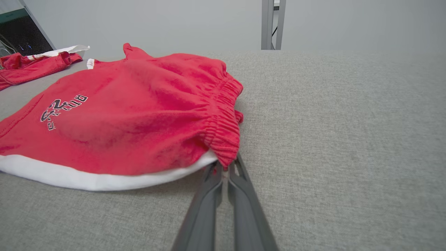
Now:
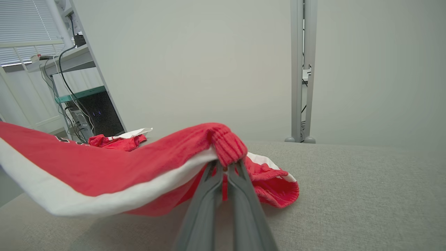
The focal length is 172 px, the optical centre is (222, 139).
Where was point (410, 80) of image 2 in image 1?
out of view
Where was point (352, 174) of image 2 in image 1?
[322, 70]
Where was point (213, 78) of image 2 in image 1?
out of view
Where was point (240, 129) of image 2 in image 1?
[203, 50]
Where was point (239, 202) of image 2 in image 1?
on the gripper
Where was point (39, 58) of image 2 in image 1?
out of view
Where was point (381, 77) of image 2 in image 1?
out of view
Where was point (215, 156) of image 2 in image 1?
on the gripper
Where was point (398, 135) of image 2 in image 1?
[366, 52]
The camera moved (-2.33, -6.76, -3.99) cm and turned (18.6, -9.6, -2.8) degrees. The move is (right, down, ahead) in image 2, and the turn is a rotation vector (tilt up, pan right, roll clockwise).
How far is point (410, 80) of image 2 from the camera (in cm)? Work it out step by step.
In image 1: out of view, so can't triangulate
Depth by eye: about 45.9 cm
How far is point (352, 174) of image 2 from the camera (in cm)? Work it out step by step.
In image 1: (322, 70)
Lens distortion: small
Corrected for the turn = (322, 70) rotated by (-18.6, 9.6, 2.8) degrees = (358, 131)
Disparity in y = 131 - 174 = -43 px
Pixels from centre = 131 - 139 = -8 px
Depth = (focal length * move down - pixels from centre * move ahead) / disparity = (172 * (-6.76) - (-8) * (-3.99)) / (-43) = (-1162.72 - 31.92) / (-43) = -1194.64 / (-43) = 27.8 cm
